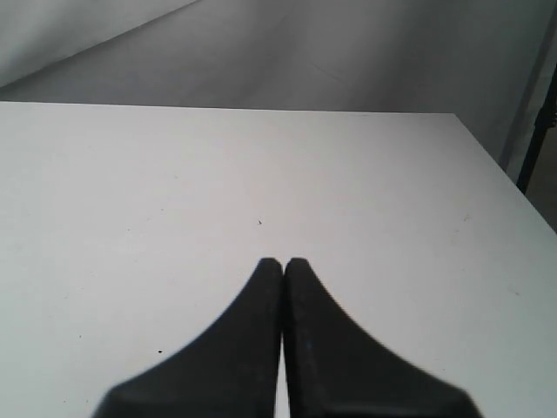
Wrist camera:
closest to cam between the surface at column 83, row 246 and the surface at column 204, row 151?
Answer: surface at column 83, row 246
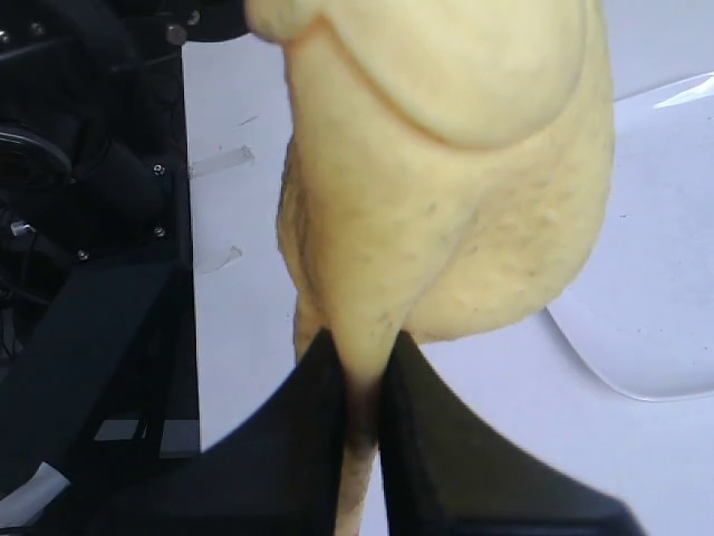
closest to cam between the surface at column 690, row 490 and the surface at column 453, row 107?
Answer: surface at column 453, row 107
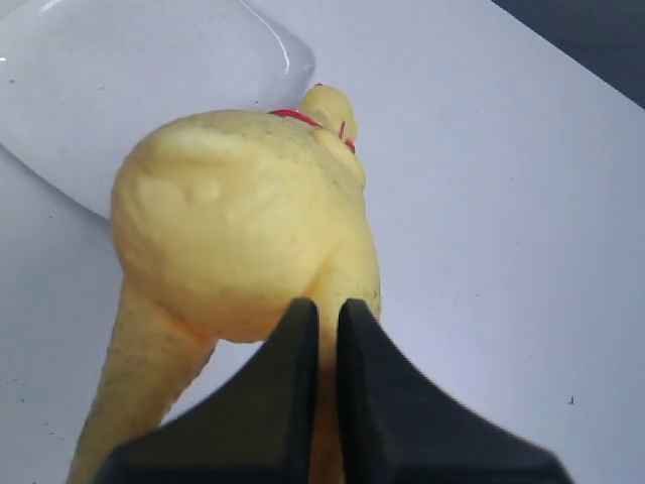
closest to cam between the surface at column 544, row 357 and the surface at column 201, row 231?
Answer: surface at column 201, row 231
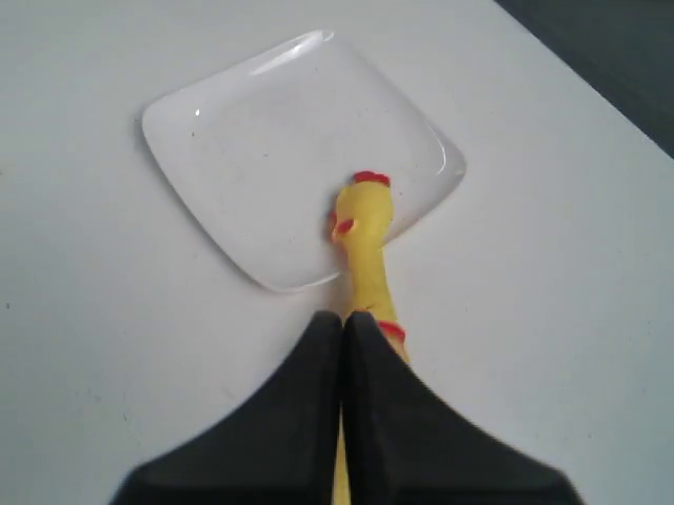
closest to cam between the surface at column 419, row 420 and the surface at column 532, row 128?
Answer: surface at column 419, row 420
